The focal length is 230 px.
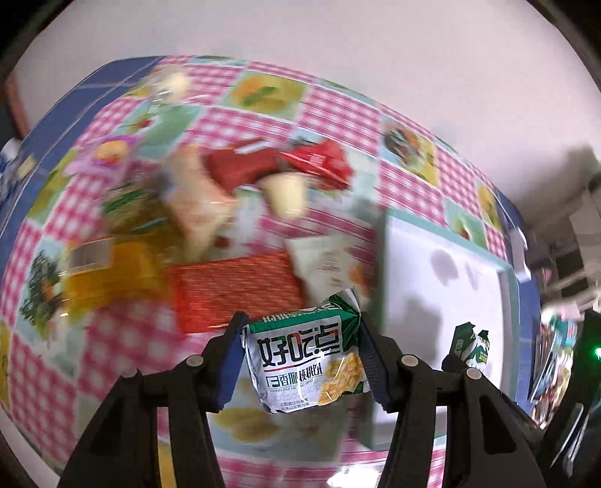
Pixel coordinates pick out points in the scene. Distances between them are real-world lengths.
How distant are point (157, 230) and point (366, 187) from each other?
0.233 meters

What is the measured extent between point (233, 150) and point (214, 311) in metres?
0.153

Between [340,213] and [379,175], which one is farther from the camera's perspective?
[379,175]

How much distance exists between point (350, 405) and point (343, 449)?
4.7cm

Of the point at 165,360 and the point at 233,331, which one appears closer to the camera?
the point at 233,331

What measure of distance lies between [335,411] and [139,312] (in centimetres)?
18.5

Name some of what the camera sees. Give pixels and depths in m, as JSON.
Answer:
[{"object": "crinkly foil cracker packet", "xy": [306, 360], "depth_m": 0.099}]

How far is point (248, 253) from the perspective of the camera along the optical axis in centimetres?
19.7

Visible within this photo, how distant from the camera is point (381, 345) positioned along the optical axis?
8.5 centimetres

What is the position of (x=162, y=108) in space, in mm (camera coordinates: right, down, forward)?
(-196, -215, 235)

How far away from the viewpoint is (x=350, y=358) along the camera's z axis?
0.344 feet

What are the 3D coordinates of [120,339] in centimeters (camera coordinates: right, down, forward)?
(-14.9, 6.8, 14.0)

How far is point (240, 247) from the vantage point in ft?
0.648

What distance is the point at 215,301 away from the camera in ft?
0.538

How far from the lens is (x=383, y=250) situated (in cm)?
20.4

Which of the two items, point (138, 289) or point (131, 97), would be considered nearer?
point (138, 289)

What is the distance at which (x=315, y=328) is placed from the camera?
0.099m

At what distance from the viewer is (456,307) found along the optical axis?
0.237 m
